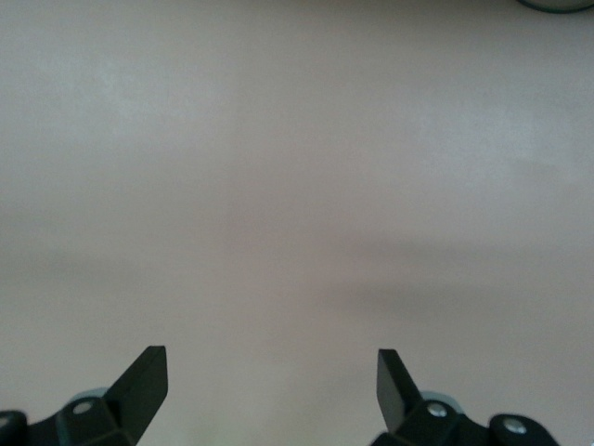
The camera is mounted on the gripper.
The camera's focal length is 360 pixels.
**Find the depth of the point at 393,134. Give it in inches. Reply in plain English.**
22.6 inches.

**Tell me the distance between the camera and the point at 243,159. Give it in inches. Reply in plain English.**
Around 22.4 inches.

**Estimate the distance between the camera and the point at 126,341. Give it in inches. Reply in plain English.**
24.0 inches or so.

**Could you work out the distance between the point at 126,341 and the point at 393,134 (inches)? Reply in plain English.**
Around 22.2 inches.

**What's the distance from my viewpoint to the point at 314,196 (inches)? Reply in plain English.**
It's roughly 23.0 inches from the lens.

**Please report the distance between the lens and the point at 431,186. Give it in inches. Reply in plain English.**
It's roughly 23.3 inches from the lens.

